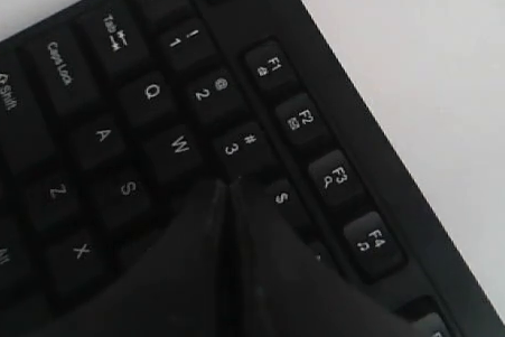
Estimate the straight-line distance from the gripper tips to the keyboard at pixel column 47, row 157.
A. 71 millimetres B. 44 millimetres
A
